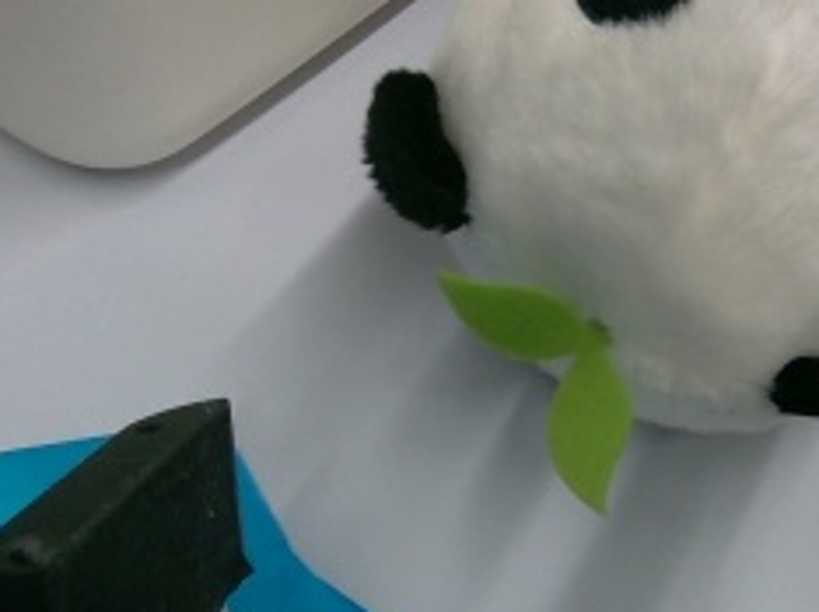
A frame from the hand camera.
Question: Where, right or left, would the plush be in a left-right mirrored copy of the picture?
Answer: left

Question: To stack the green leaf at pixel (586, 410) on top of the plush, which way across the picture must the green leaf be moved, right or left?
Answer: right

